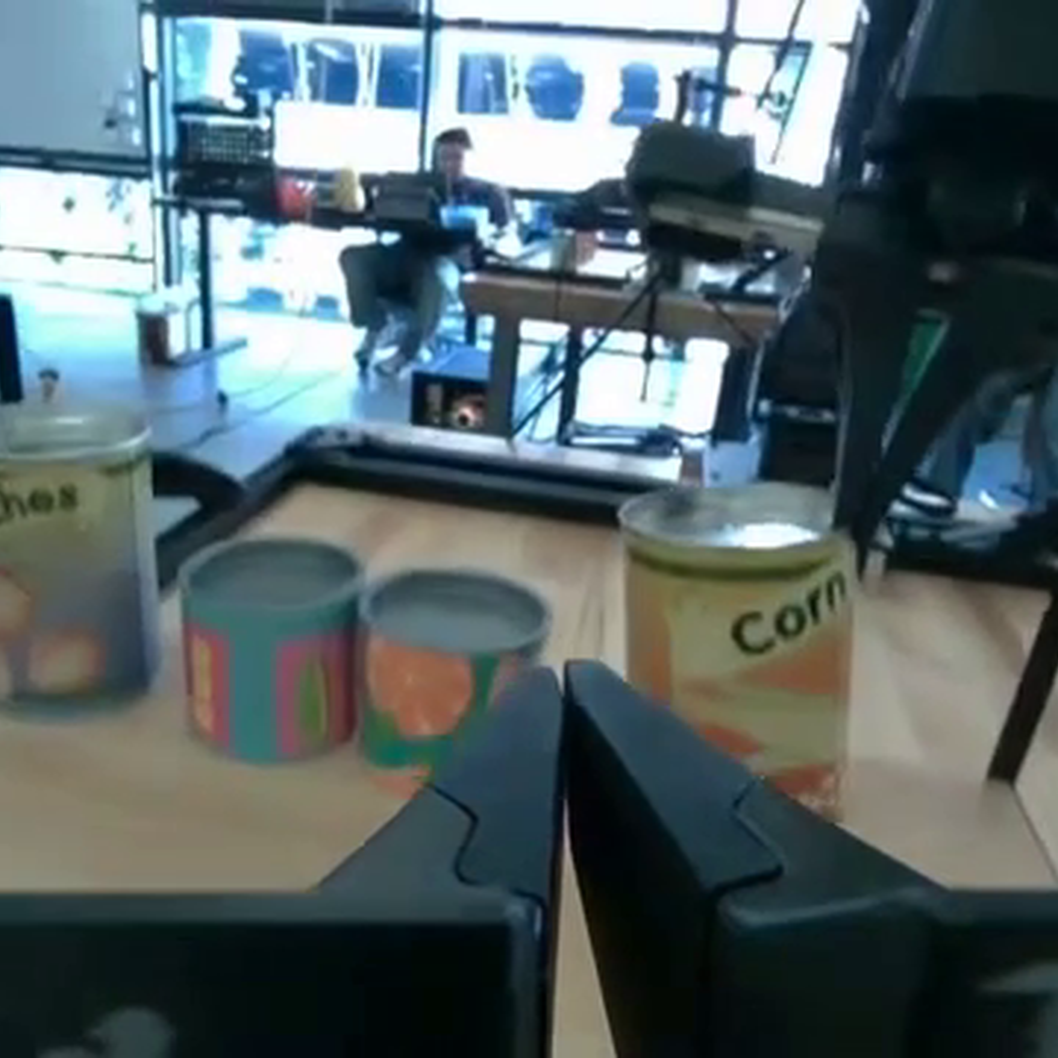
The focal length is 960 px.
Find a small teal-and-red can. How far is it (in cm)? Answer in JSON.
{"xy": [271, 586], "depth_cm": 33.9}
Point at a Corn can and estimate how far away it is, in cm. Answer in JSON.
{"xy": [742, 568], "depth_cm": 24.7}
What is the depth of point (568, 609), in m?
0.55
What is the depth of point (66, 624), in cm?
32.1
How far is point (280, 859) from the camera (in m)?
0.28
